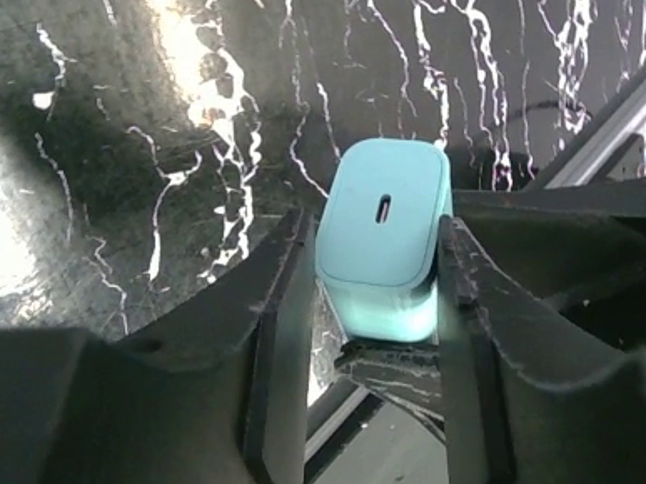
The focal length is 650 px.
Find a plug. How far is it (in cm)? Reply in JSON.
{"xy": [384, 241], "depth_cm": 14.6}
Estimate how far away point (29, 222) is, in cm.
20.7
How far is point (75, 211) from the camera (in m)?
0.218
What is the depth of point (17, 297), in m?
0.207
